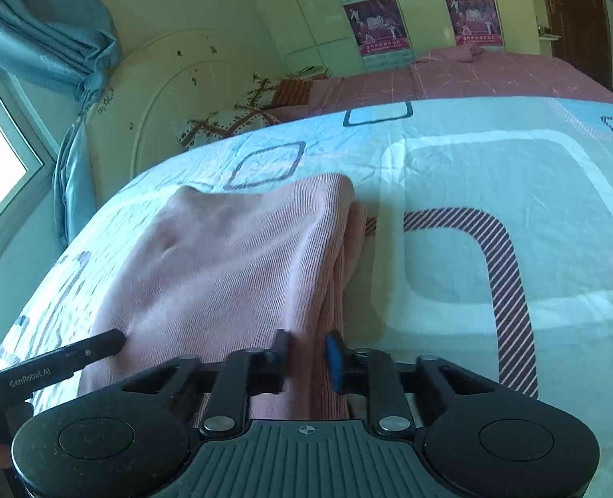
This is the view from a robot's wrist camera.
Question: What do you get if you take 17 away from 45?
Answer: Taking 17 away from 45 leaves 28.

Question: What's the camera depth reading for the bed sheet at [487, 213]? Reply in plain English.
Answer: The camera is separated from the bed sheet at [487, 213] by 21.8 cm.

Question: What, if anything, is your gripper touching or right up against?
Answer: It is right up against a folded, dusty pink piece of fabric.

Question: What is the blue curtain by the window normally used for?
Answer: It is normally used to cover the window and block light.

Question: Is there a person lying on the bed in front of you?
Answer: No, nobody is lying on the bed.

